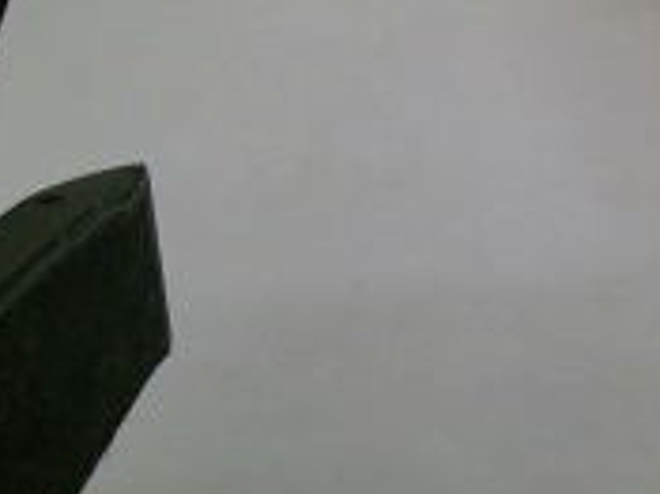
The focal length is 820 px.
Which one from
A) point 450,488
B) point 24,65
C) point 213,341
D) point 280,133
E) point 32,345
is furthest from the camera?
point 24,65

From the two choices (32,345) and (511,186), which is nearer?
(32,345)

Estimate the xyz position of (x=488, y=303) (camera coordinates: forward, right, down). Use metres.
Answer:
(0.167, 0.033, 0.012)

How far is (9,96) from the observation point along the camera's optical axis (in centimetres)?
25.1

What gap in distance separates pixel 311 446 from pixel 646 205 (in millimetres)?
90

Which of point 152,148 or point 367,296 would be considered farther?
point 152,148

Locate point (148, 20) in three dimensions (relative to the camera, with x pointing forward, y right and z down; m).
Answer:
(0.270, -0.057, -0.073)

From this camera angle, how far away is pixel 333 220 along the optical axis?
0.192m

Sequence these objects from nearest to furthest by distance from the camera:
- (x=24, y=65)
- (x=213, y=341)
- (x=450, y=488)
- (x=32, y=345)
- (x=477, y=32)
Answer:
1. (x=32, y=345)
2. (x=450, y=488)
3. (x=213, y=341)
4. (x=477, y=32)
5. (x=24, y=65)

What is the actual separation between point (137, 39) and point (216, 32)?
0.080 ft

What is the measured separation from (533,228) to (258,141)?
78mm

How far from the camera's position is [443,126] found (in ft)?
0.686

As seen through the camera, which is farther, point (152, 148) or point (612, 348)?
point (152, 148)

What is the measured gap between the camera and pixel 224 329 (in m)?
0.175

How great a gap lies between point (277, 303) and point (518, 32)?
0.115 m

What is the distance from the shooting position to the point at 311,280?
0.591ft

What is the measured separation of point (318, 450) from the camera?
152 mm

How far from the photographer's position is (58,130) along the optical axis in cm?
23.5

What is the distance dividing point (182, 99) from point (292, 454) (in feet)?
0.390

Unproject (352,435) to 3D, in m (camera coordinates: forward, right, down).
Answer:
(0.152, 0.005, 0.034)

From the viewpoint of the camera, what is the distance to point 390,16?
250 millimetres

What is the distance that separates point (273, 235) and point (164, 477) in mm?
59

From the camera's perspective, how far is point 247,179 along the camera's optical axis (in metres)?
0.208
